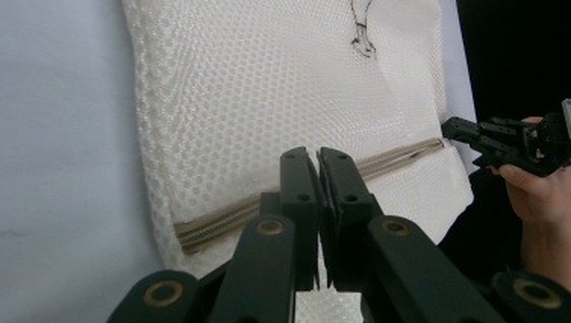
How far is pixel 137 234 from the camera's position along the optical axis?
0.10 m

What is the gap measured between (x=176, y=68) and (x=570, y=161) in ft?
1.30

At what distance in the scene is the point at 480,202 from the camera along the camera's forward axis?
0.48 m

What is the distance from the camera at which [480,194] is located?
476 millimetres

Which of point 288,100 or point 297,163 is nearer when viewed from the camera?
point 297,163

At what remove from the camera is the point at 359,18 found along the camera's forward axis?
27.0 cm

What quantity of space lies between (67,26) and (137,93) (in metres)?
0.03

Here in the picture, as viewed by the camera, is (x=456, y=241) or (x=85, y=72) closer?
(x=85, y=72)

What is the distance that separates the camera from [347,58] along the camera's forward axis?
0.813 ft

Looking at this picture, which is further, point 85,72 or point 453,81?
point 453,81

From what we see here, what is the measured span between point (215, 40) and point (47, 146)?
8.6 centimetres

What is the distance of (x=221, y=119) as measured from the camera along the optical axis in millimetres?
150

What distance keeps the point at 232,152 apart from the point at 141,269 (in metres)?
0.06

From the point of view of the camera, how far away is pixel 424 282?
57 mm

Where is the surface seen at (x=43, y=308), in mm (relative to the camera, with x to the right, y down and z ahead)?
(-73, 44, 98)

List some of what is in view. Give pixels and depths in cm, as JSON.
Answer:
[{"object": "zipper", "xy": [226, 217], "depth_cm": 13.0}]

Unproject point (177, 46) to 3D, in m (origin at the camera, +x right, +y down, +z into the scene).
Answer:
(-0.046, -0.049, 0.137)

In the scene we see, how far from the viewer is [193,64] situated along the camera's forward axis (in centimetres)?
14.3
